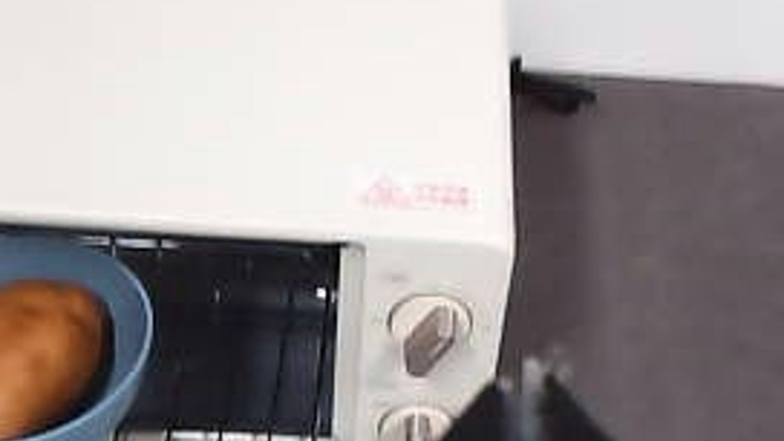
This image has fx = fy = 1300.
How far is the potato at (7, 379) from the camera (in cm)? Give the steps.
Real size ≈ 7.0 cm
Edges: (7, 286), (7, 439)
Apparent size = 439 − 286 = 153 px
Depth = focal length × real size ÷ apparent size = 1300 × 7.0 ÷ 153 = 59.5 cm
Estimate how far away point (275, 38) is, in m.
0.630
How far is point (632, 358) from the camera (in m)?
0.774
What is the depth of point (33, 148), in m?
0.545
